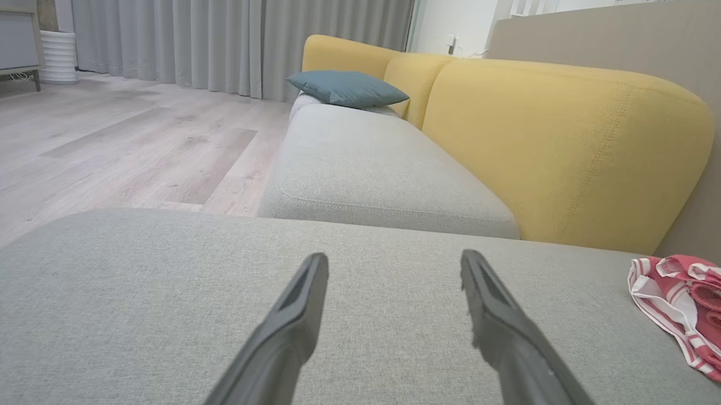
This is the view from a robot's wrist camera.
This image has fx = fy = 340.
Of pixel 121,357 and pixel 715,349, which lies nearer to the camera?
Pixel 121,357 is nearer the lens.
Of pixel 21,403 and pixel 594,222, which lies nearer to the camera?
Pixel 21,403 is nearer the lens.
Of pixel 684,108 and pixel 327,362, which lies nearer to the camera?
Pixel 327,362 is nearer the lens.
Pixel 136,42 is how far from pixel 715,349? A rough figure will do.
They're about 4.23 metres apart.
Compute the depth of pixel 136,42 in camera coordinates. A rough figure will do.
3.36 metres.
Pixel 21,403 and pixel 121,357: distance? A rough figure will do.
They're about 0.06 metres apart.
